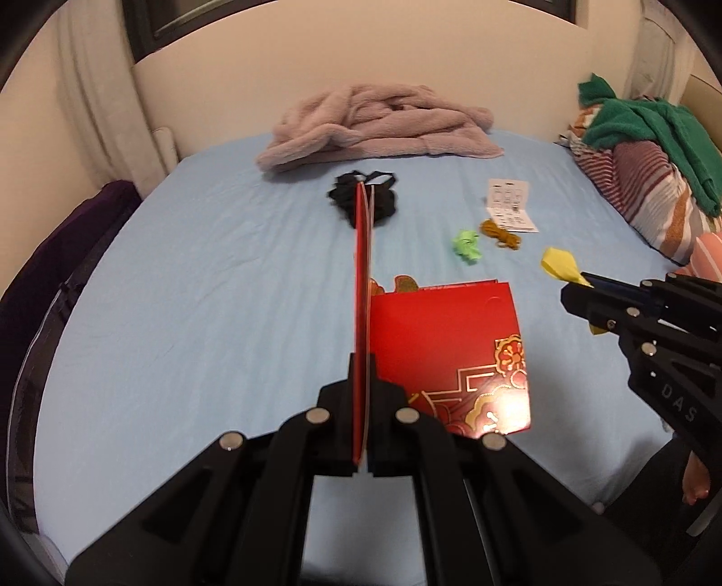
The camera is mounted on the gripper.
please estimate depth for the spot at [351, 65]
A rough figure will do. Answer: 0.61 m
Which one is more distant from the lens: the spot at [348, 452] or the spot at [530, 237]? Answer: the spot at [530, 237]
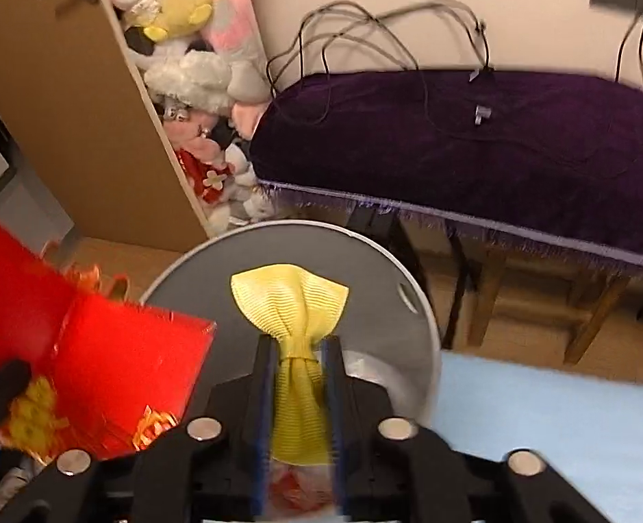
please estimate depth for the spot at [153, 383]
A rough figure will do. Answer: 0.14 m
Which one is more distant from the lens: the spot at [391, 310] or the spot at [78, 73]? Answer: the spot at [78, 73]
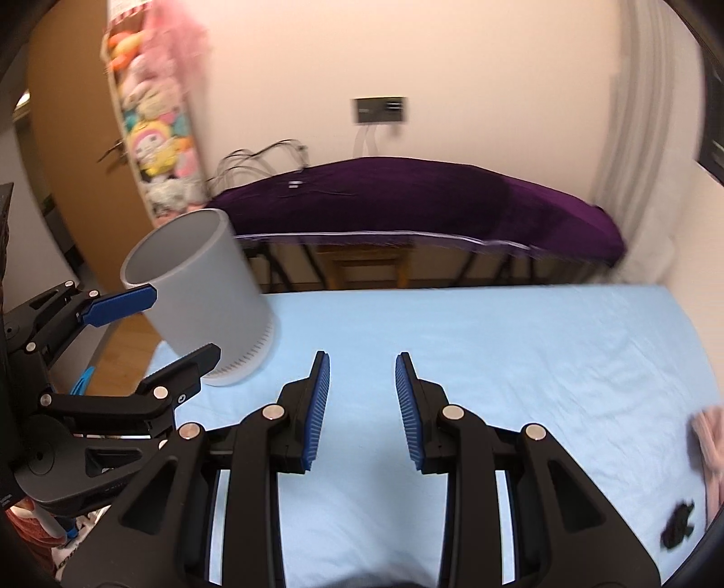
please estimate depth for the spot at [171, 253]
A rough figure will do. Answer: 0.49 m
Which one is more distant from the lens: the spot at [472, 324] or the spot at [347, 82]? Answer: the spot at [347, 82]
